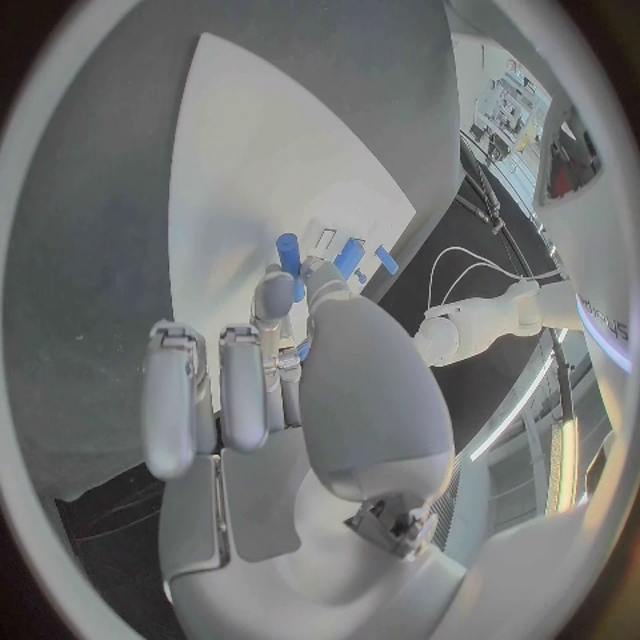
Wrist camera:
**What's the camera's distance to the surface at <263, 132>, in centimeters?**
7.3

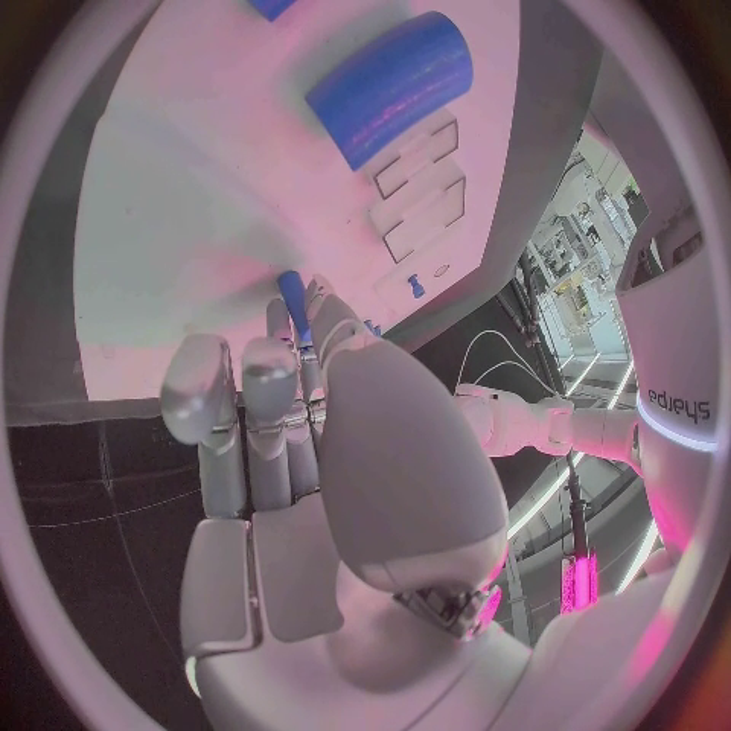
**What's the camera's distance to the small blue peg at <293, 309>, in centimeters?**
12.4

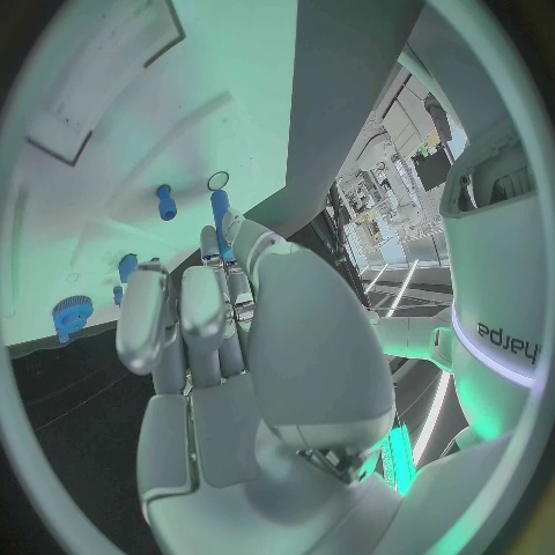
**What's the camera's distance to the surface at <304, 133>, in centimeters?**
14.9

